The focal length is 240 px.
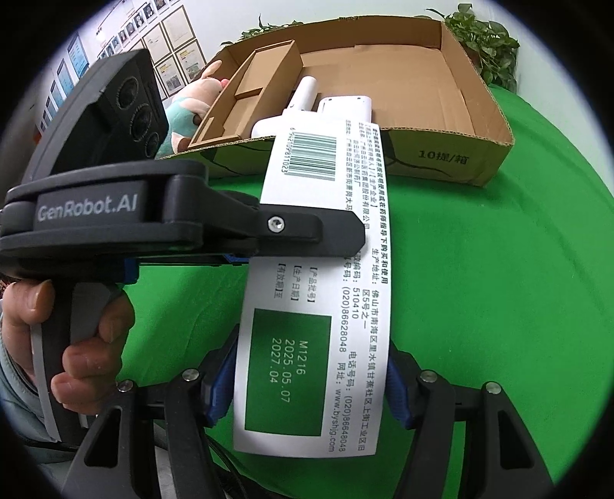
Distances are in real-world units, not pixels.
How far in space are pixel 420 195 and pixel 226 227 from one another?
0.175m

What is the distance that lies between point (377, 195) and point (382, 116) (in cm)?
18.0

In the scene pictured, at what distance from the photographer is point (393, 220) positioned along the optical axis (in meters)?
0.177

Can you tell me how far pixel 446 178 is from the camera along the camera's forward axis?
0.174 metres

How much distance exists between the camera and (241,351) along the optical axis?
8.6cm

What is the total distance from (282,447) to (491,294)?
6.48 inches

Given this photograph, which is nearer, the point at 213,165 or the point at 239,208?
the point at 239,208

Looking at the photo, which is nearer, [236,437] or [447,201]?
[236,437]

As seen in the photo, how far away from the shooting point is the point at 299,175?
10.6 cm

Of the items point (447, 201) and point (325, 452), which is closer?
point (325, 452)

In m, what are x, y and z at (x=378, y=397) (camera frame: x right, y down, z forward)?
(0.030, 0.058, 0.086)

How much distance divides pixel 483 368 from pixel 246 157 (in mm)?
262

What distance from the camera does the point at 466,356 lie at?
0.116 meters

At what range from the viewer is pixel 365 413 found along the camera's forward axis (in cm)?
8.4

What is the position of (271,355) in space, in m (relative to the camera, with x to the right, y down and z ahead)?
(-0.015, 0.036, 0.087)

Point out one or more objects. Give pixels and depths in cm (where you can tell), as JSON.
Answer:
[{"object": "green cloth", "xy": [499, 307], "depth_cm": 12.8}, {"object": "long white carton", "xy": [315, 292], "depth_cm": 9.3}, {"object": "leafy plant", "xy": [487, 42]}, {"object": "cardboard insert", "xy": [246, 96], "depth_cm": 24.8}, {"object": "cardboard box", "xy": [453, 161], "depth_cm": 15.0}]

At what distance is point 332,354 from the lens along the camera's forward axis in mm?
89

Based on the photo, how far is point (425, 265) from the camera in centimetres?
15.4
